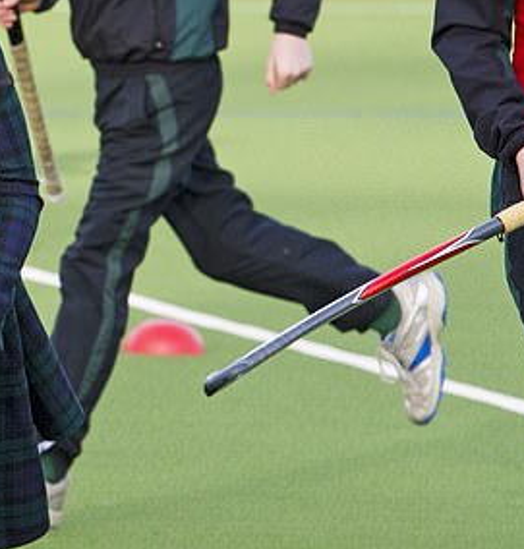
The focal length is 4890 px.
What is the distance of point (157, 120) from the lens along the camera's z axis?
11749mm

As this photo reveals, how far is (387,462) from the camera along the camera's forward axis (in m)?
12.3

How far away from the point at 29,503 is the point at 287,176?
13412mm

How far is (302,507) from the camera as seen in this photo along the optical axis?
37.7ft

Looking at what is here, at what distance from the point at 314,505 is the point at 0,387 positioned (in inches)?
143

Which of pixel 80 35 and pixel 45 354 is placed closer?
pixel 45 354

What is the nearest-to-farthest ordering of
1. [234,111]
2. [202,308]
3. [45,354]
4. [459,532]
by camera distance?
[45,354], [459,532], [202,308], [234,111]

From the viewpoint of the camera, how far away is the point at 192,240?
12377mm

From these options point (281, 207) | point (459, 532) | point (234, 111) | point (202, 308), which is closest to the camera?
point (459, 532)

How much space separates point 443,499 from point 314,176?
9843 mm

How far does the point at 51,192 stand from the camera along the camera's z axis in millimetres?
14148

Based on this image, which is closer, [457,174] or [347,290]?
[347,290]

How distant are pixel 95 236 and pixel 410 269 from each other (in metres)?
2.88

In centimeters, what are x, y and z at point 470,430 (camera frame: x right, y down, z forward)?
(55, 41, 1296)

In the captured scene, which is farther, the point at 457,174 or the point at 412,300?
the point at 457,174

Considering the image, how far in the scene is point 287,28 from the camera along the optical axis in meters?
12.3

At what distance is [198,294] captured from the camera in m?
16.4

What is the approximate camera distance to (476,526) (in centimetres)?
1119

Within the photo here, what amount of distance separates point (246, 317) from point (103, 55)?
3.81 m

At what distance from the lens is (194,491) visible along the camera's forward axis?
11.8 m

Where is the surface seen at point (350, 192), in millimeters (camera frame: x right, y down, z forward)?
(373, -345, 20542)

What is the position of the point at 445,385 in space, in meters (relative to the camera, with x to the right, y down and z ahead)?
(0.52, 0.31, 13.75)

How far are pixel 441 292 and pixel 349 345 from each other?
2.32 meters
